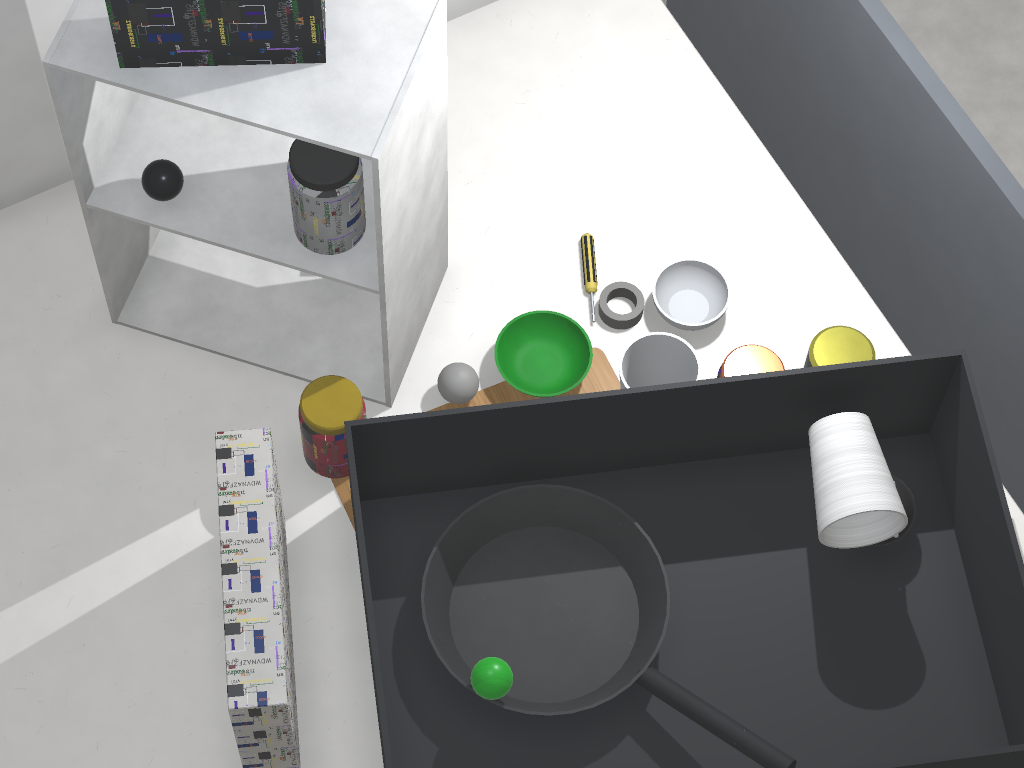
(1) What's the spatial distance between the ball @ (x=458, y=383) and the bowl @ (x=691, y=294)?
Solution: roughly 0.28 metres
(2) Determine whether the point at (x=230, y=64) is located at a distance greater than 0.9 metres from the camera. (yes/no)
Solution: yes
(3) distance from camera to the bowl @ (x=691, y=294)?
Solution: roughly 2.41 metres
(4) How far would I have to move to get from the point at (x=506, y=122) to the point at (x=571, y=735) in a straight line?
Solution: roughly 0.71 metres
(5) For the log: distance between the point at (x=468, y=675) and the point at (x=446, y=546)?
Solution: roughly 0.13 metres
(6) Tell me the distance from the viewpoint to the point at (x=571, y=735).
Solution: roughly 2.17 metres
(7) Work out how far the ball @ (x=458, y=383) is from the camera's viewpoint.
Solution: roughly 2.31 metres
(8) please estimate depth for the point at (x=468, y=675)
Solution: roughly 2.18 metres
